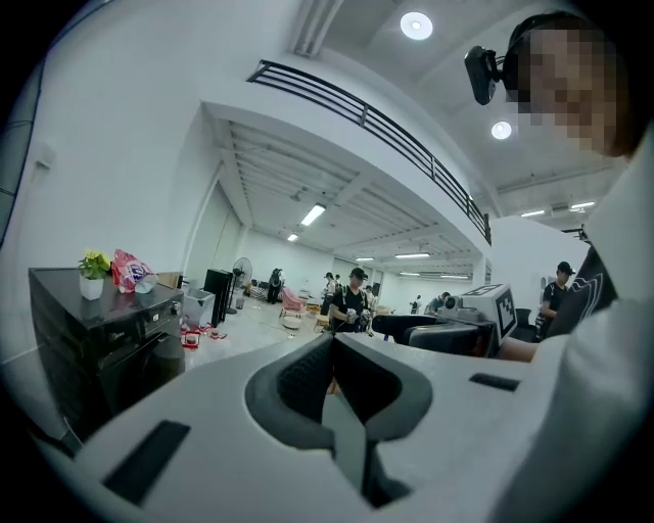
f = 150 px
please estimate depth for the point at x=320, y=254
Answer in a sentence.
The camera is 20.3 feet from the point at x=320, y=254.
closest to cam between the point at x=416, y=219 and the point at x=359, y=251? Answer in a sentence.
It's the point at x=416, y=219.
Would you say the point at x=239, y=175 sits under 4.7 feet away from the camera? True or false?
False.
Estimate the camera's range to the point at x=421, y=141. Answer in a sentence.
The camera is 7.6 feet from the point at x=421, y=141.
